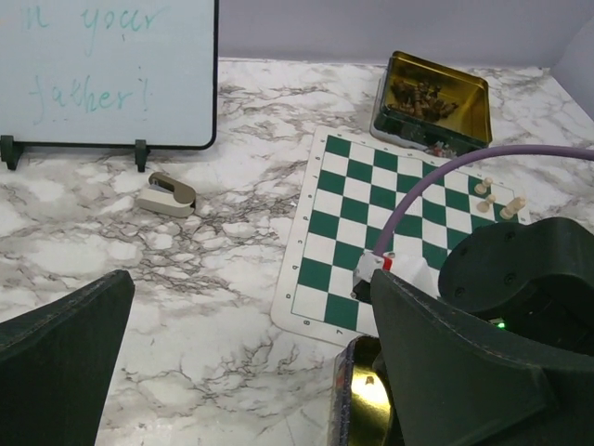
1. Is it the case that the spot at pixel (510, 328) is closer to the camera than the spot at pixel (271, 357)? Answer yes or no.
Yes
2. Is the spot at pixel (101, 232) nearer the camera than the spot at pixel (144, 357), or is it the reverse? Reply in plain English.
Between the spot at pixel (101, 232) and the spot at pixel (144, 357), the one closer to the camera is the spot at pixel (144, 357).
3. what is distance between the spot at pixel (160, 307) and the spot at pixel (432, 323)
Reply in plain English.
The direct distance between the spot at pixel (160, 307) and the spot at pixel (432, 323) works out to 362 millimetres.
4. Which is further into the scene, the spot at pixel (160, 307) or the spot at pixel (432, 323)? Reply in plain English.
Depth comparison of the spot at pixel (160, 307) and the spot at pixel (432, 323): the farther is the spot at pixel (160, 307).
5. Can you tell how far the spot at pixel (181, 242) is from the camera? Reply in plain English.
From the lens, the spot at pixel (181, 242) is about 456 millimetres away.
